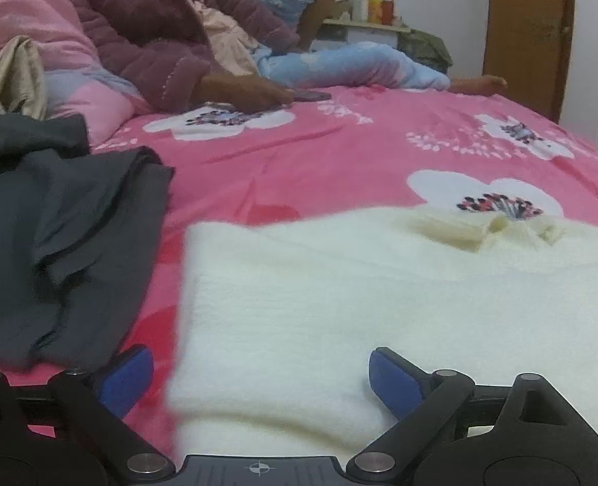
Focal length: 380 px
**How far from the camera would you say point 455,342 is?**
16.8cm.

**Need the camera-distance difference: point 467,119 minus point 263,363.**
Close to 50.1cm.

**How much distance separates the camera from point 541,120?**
The camera is 85.4cm from point 541,120.

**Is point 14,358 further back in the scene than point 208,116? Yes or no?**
No

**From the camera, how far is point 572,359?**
Somewhere near 15.5cm.

